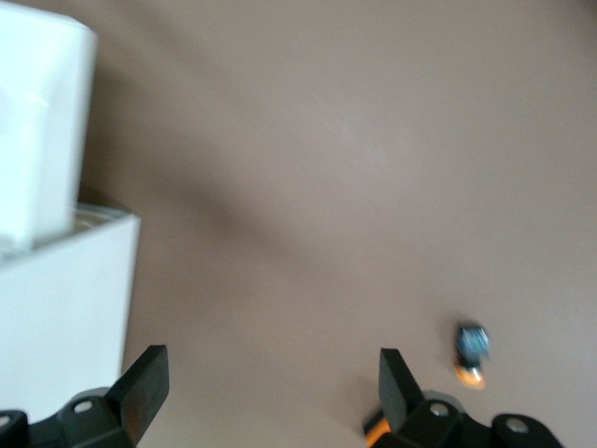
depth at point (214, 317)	52.2 centimetres
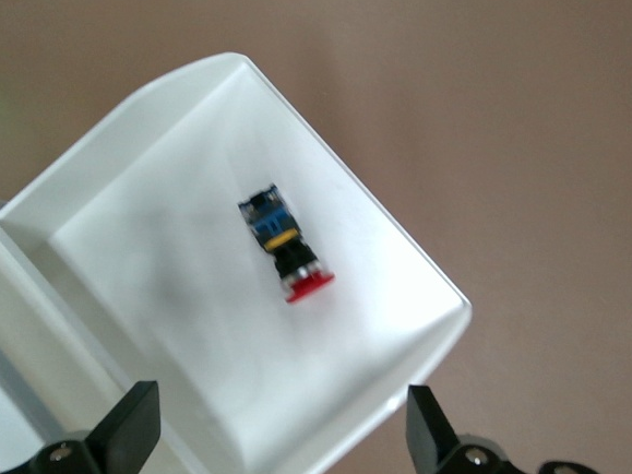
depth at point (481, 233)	44.3 centimetres
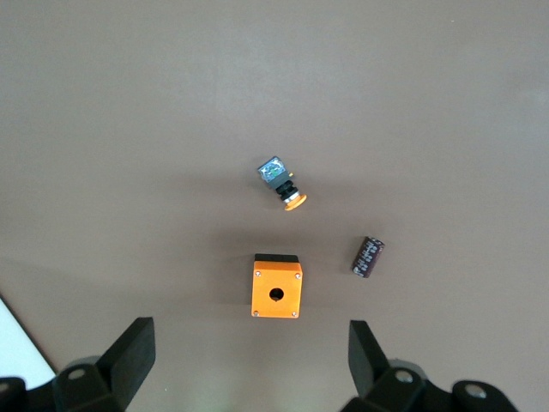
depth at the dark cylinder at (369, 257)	52.7 centimetres
